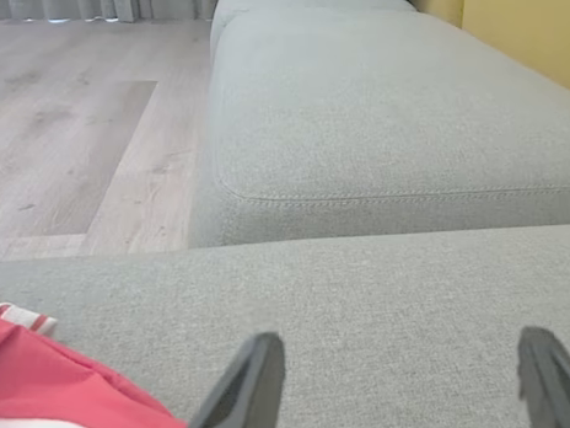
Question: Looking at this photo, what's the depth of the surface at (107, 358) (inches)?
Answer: Around 12.2 in

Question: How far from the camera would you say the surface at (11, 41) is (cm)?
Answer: Around 310.4 cm

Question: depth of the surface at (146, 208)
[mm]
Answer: Around 1391 mm

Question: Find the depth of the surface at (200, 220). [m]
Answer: Around 0.642 m

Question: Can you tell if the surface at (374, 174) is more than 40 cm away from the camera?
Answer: Yes

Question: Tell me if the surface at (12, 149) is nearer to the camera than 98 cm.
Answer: No

